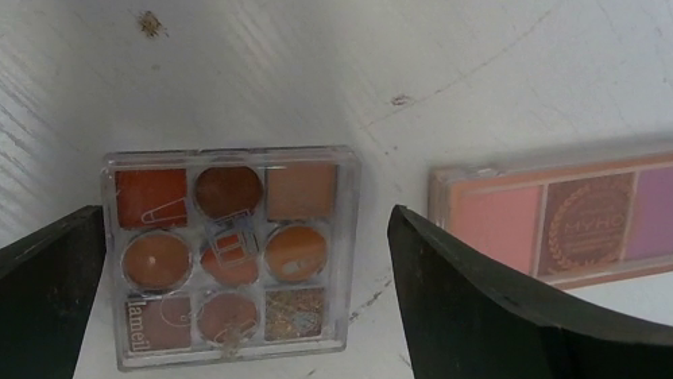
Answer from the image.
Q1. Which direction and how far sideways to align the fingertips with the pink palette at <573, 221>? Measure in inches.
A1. right by 4.1 inches

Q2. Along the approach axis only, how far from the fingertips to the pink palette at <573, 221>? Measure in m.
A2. 0.011 metres

